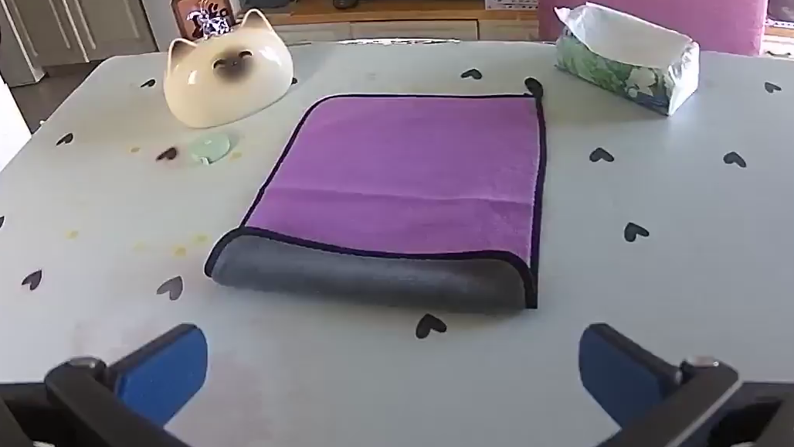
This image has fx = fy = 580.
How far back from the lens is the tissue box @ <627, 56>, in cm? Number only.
62

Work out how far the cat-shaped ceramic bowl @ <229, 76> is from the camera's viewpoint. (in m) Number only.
0.69

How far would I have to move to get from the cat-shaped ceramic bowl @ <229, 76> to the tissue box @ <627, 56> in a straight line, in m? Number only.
0.48

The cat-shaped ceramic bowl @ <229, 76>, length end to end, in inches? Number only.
7

